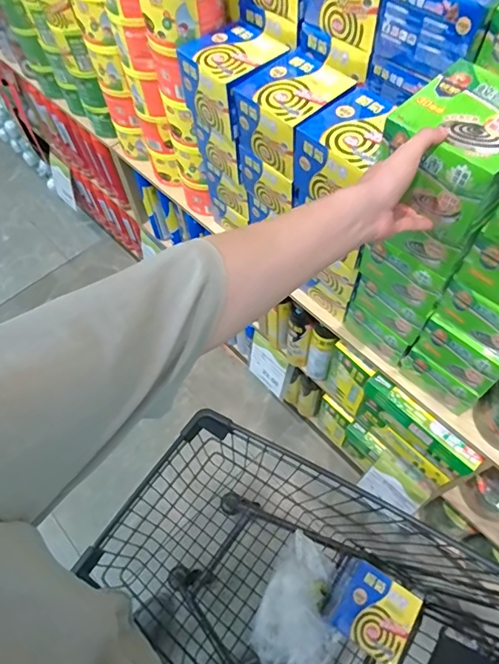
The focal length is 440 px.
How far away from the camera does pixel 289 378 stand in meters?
1.353

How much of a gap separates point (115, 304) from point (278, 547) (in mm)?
887

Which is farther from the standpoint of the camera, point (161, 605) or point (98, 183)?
point (98, 183)

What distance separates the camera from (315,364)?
1.180 metres

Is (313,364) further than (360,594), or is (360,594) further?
(313,364)

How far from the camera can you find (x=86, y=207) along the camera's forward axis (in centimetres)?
206.1

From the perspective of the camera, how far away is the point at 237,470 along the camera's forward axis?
1.065m

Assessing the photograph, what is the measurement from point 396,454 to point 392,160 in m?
0.880

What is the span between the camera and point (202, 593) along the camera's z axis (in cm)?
96.7

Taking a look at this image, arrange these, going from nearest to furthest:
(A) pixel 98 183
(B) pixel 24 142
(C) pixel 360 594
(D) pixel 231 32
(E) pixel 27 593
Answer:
(E) pixel 27 593
(D) pixel 231 32
(C) pixel 360 594
(A) pixel 98 183
(B) pixel 24 142

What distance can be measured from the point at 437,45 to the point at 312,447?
1.380m

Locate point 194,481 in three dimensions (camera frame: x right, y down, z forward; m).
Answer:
(-0.129, 0.350, 1.038)

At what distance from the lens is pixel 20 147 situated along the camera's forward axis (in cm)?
224.3

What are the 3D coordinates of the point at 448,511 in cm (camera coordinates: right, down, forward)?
(52.9, 47.8, 118.4)

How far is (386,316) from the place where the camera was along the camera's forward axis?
79.0 cm

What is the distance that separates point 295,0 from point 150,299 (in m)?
0.628

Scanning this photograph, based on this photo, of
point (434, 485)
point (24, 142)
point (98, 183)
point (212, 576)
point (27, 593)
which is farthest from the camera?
point (24, 142)

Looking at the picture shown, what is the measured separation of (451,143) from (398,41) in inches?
9.59

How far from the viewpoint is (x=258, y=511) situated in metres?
1.043

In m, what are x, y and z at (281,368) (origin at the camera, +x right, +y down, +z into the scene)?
(0.097, 0.111, 1.345)

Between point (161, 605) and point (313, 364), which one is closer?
point (161, 605)

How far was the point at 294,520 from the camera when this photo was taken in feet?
3.405

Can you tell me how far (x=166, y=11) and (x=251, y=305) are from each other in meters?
0.616
